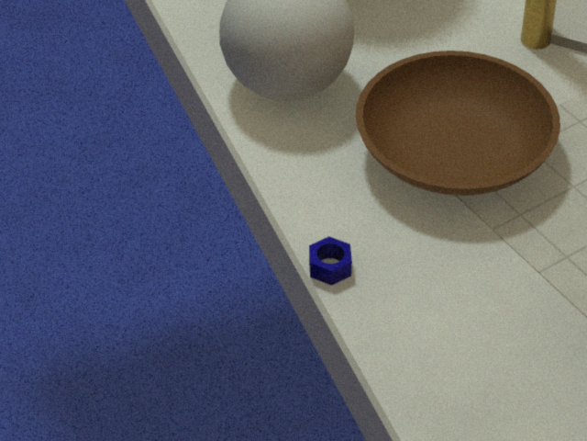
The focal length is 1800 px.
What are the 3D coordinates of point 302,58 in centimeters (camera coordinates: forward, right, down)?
(73.1, 0.4, -6.6)

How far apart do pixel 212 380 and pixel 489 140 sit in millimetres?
775

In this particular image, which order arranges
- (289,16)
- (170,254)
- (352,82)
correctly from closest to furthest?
(289,16)
(352,82)
(170,254)

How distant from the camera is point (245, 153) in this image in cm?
74.5

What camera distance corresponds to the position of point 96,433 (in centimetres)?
144.9

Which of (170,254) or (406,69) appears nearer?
(406,69)

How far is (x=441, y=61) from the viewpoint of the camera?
76.0 cm

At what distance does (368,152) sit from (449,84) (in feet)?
0.16

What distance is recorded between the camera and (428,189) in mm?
710

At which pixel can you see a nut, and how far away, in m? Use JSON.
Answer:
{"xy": [332, 252], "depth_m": 0.701}

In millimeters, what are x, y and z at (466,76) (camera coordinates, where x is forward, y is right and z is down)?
(761, 73, -61)

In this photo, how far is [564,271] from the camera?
0.70 metres

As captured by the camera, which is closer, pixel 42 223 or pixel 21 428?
pixel 21 428

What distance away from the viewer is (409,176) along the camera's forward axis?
2.321 feet

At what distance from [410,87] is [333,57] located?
0.04 m

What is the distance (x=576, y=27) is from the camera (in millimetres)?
795

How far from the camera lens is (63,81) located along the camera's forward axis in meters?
1.75

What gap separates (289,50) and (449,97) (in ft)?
0.25
